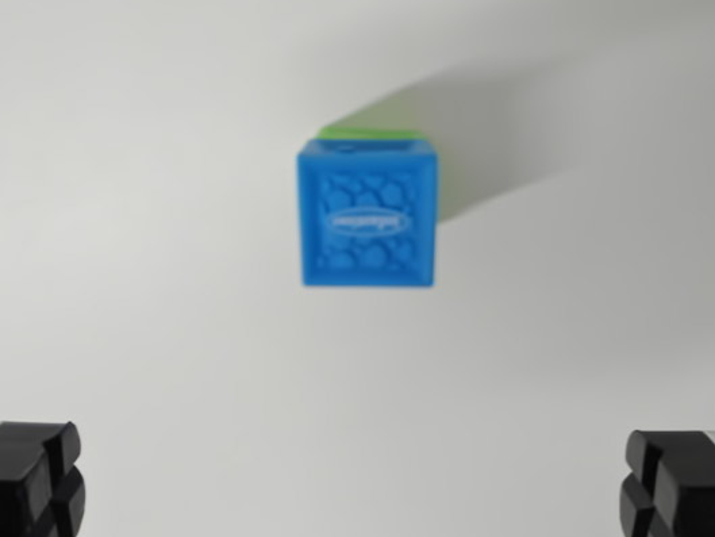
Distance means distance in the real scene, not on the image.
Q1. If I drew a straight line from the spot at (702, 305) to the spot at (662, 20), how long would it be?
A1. roughly 6.1 inches

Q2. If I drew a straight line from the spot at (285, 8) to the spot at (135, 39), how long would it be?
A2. roughly 3.0 inches

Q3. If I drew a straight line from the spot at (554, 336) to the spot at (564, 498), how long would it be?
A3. roughly 4.3 inches

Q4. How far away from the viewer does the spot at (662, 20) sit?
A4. roughly 13.2 inches

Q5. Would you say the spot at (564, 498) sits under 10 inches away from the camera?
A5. no

